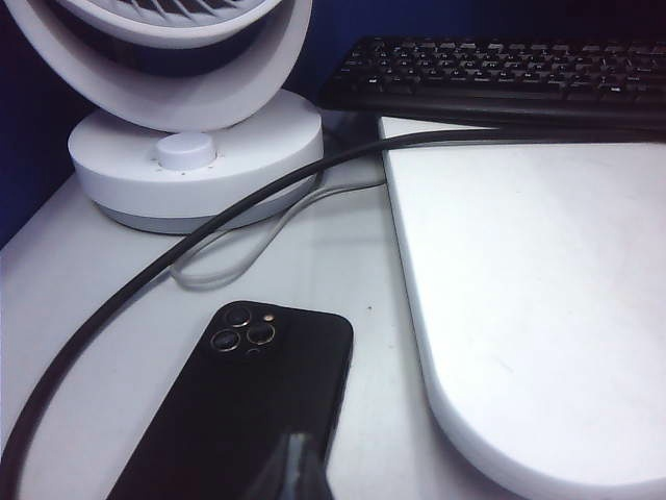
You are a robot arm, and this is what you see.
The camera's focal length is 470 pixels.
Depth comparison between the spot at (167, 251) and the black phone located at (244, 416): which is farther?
Farther: the spot at (167, 251)

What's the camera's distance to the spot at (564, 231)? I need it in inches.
About 10.3 in from the camera.

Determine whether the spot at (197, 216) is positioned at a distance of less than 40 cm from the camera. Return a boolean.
True

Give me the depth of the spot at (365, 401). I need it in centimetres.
That's 23.9 cm.

